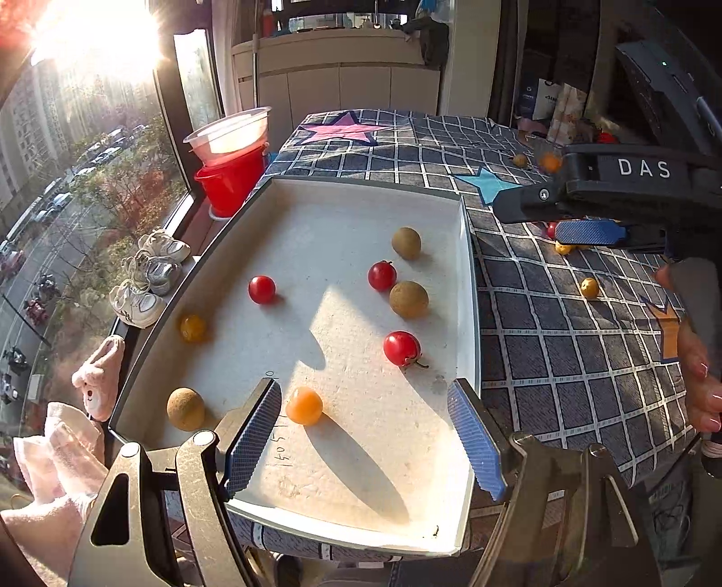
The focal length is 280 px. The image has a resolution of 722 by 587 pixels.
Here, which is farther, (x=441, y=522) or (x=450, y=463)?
(x=450, y=463)

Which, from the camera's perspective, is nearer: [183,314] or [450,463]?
[450,463]

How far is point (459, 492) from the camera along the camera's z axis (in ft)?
0.367

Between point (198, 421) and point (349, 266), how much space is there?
0.545ft

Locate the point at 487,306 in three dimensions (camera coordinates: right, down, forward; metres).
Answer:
(0.101, -0.002, 0.213)

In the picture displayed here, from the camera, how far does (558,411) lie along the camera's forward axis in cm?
15.6

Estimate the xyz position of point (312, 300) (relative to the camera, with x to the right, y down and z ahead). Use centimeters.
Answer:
(-3.9, -0.7, 20.9)

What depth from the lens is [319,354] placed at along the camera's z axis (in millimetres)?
181

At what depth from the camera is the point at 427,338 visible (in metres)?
0.191

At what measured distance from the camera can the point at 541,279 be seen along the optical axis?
235 mm

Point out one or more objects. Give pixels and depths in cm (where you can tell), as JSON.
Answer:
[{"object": "red bucket", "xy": [230, 185], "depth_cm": 98.5}, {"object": "orange fruit", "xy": [304, 405], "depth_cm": 14.2}, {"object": "white tray", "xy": [467, 270], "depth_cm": 20.3}, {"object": "clear bowl", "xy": [230, 131]}]

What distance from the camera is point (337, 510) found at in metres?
0.122

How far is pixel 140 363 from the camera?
0.455 ft

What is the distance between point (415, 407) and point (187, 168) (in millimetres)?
1425

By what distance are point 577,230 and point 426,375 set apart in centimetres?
15.6

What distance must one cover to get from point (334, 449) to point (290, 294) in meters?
0.121

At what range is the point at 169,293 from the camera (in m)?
0.681

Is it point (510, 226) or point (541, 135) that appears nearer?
point (510, 226)
